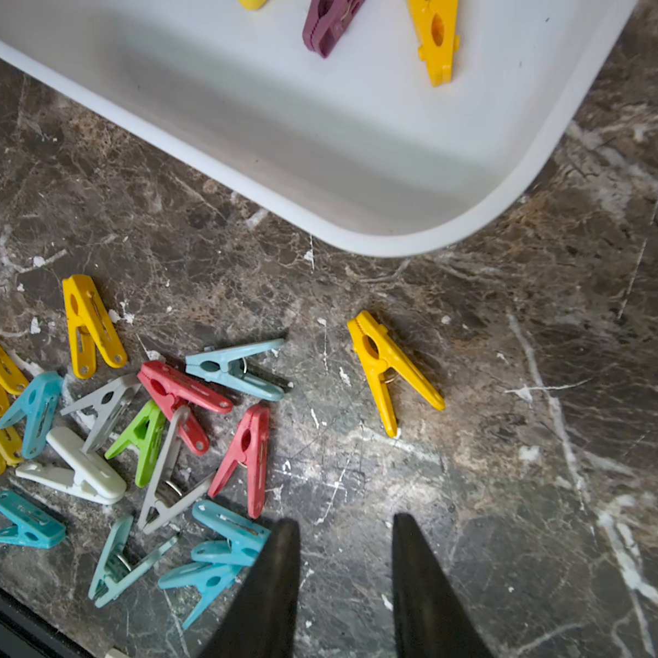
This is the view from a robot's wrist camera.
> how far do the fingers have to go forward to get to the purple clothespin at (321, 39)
The purple clothespin at (321, 39): 13.5 cm.
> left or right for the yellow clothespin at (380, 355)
Easy: right.
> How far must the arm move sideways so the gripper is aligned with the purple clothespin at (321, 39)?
From here, 1.2 cm left.
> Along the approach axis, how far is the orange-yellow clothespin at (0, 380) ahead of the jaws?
13.1 cm.
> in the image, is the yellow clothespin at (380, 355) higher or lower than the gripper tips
The yellow clothespin at (380, 355) is higher in the image.
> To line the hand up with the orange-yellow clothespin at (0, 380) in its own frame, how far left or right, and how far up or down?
Move the gripper 22.1 cm left and 4.5 cm down.
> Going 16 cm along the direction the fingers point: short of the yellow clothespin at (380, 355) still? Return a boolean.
False
